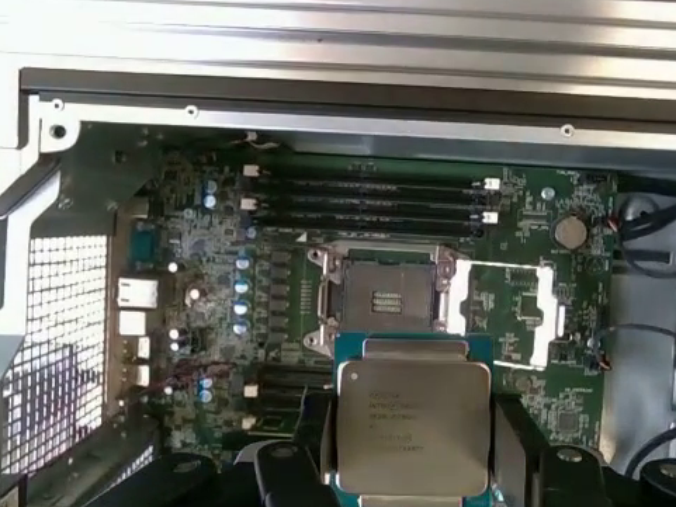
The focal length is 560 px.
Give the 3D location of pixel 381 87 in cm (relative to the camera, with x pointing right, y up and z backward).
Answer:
(1.6, 6.0, -20.0)

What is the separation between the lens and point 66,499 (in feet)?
0.886

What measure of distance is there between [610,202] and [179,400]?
30.4 cm

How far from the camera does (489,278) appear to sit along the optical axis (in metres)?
0.349

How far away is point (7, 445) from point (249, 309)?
0.504ft

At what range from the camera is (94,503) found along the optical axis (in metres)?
0.094

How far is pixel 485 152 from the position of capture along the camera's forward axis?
12.14 inches

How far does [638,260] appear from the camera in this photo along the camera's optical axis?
1.180ft

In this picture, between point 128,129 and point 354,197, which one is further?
point 354,197

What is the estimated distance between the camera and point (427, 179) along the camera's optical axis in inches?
13.70

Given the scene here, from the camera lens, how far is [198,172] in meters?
0.357

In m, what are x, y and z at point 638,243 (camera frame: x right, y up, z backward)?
(0.202, 0.007, -0.360)

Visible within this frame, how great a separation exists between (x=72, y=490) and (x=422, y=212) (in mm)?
241

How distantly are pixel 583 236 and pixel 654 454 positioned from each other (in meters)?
0.160

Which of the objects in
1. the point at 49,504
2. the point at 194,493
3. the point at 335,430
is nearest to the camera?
the point at 194,493

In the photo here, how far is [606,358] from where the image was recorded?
0.342 meters

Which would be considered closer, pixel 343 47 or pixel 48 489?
pixel 48 489

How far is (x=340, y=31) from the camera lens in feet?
1.046

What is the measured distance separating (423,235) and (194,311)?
15.3 centimetres

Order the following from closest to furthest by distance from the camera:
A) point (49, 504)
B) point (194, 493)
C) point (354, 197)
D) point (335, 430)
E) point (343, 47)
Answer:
point (194, 493)
point (335, 430)
point (49, 504)
point (343, 47)
point (354, 197)

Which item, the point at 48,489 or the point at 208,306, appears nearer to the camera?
the point at 48,489

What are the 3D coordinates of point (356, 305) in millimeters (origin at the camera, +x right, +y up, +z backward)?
(12, -33, -354)

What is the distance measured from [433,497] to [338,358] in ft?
0.155
